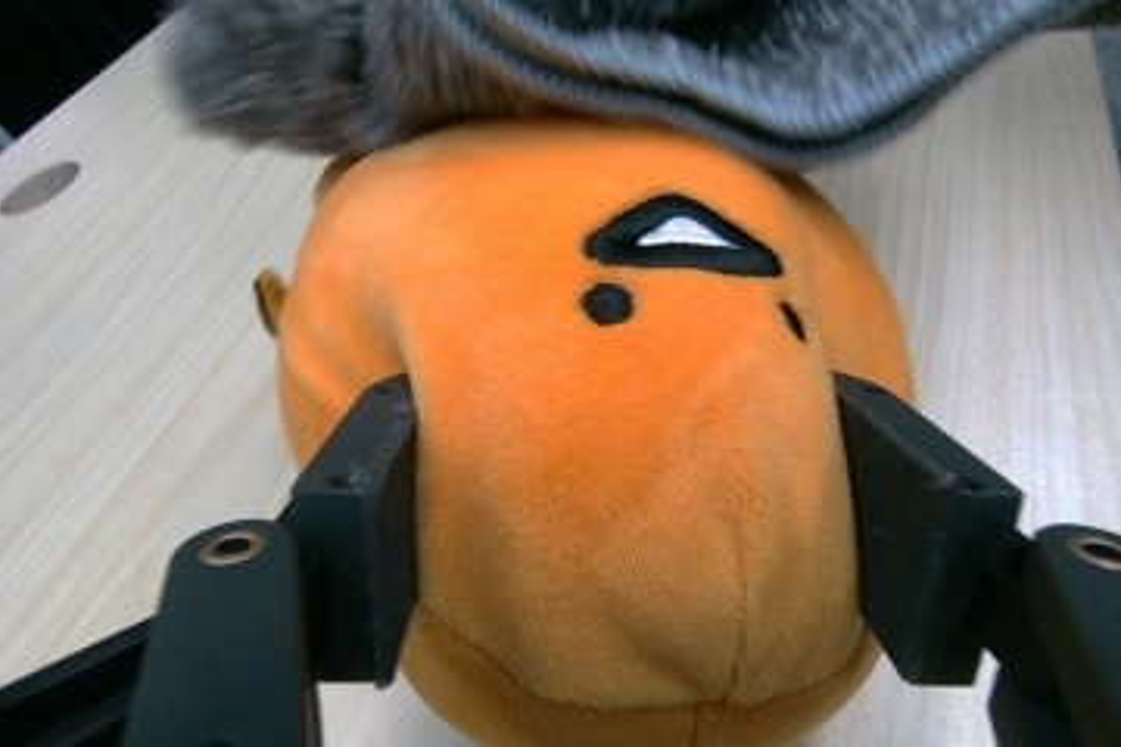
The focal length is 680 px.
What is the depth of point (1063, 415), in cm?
16.3
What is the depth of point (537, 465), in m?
0.074
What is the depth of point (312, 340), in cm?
10.3
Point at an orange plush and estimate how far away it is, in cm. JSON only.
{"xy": [618, 294], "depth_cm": 8.3}
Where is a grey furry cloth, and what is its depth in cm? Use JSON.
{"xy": [795, 79], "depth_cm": 11.9}
